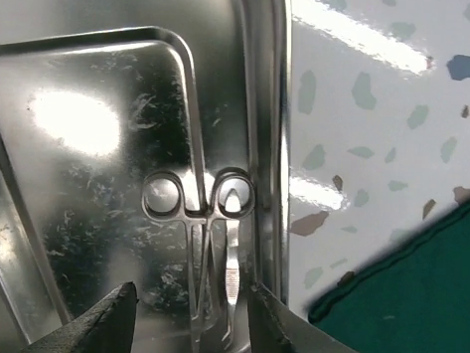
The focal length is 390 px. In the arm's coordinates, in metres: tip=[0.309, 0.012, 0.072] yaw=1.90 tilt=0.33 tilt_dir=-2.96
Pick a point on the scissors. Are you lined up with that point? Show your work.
Scissors: pixel (231, 204)
Where the gripper would land: (190, 214)
Error right in the picture: about 0.022 m
Error up in the picture: about 0.004 m
Picture right, in the arm's axes = (cos(yaw), sin(yaw)) = (cos(1.90), sin(1.90)) = (-0.323, 0.946)
Picture up, in the arm's axes = (-sin(yaw), cos(yaw)) = (-0.946, -0.323)
Move = error right * picture right + error up * picture up = 0.022 * (-0.323, 0.946) + 0.004 * (-0.946, -0.323) = (-0.011, 0.020) m
New position = tip + move = (0.309, 0.012) + (-0.011, 0.020) = (0.298, 0.032) m
Length of the move = sqrt((-0.011)^2 + 0.020^2) = 0.023 m
Lined up (within 0.02 m)? 0.023 >= 0.02, so no
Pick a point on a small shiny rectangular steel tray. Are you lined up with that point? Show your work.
Small shiny rectangular steel tray: pixel (89, 130)
Where the gripper would land: (190, 214)
Error right in the picture: about -0.044 m
Error up in the picture: about 0.044 m
Picture right, in the arm's axes = (cos(yaw), sin(yaw)) = (cos(1.90), sin(1.90)) = (-0.323, 0.946)
Picture up, in the arm's axes = (-sin(yaw), cos(yaw)) = (-0.946, -0.323)
Move = error right * picture right + error up * picture up = -0.044 * (-0.323, 0.946) + 0.044 * (-0.946, -0.323) = (-0.027, -0.056) m
New position = tip + move = (0.309, 0.012) + (-0.027, -0.056) = (0.282, -0.044) m
Length of the move = sqrt((-0.027)^2 + (-0.056)^2) = 0.062 m
Lined up (within 0.02 m)? 0.062 >= 0.02, so no
